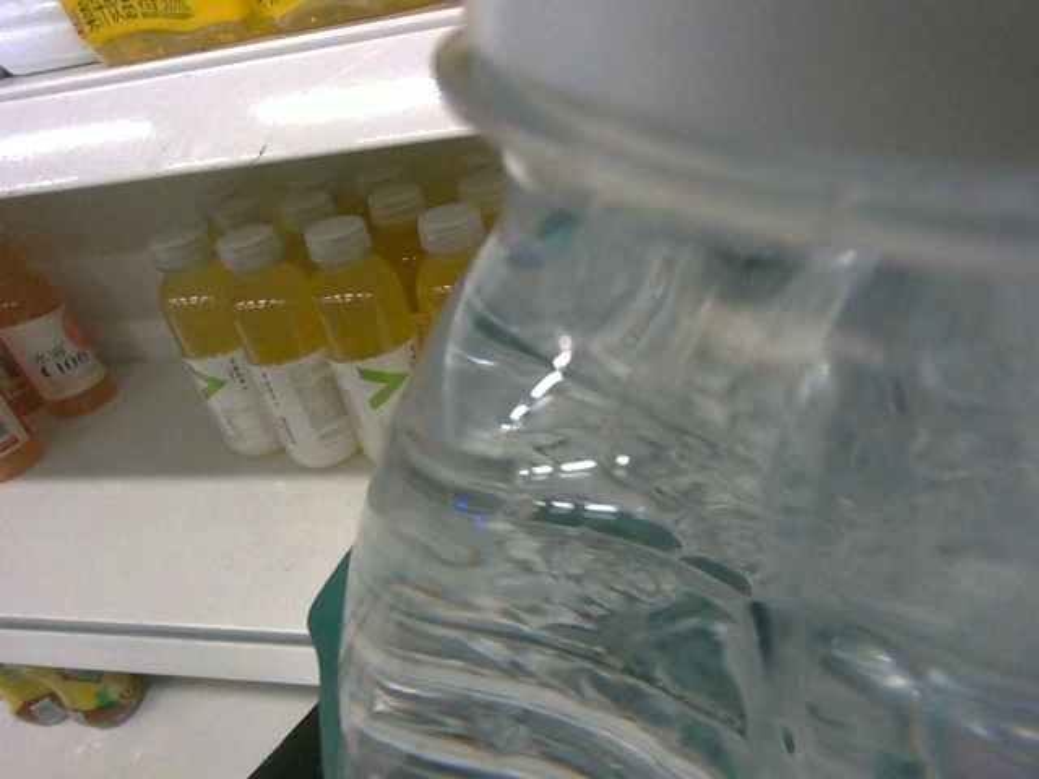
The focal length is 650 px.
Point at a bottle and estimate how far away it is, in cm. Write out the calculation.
Pixel: (271, 301)
Edge pixels: (246, 227), (326, 467)
Apparent span = √((326 - 246)² + (467 - 227)²) = 253 px
True span ≈ 18.9 cm
Depth = focal length × true span / apparent span = 650 × 18.9 / 253 = 48.6 cm
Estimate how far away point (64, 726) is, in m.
0.706
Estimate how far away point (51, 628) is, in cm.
43.4
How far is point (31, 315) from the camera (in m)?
0.599
